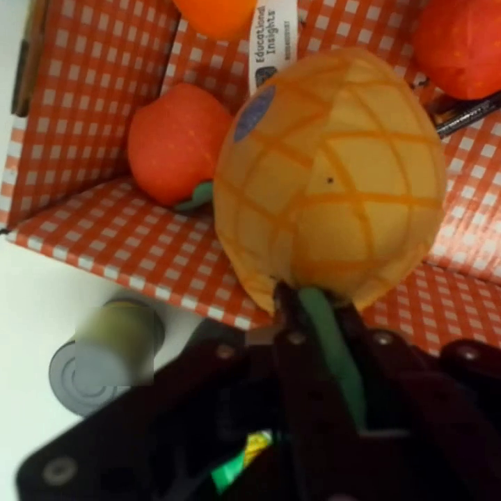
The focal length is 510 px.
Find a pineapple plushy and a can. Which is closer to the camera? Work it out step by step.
Pineapple plushy: pixel (333, 175), depth ≈ 14.3 cm
Can: pixel (86, 378), depth ≈ 24.7 cm
Compare the depths: 14.3 < 24.7
Closer: pineapple plushy
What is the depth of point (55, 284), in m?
0.305
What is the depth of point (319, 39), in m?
0.243
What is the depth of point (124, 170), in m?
0.260
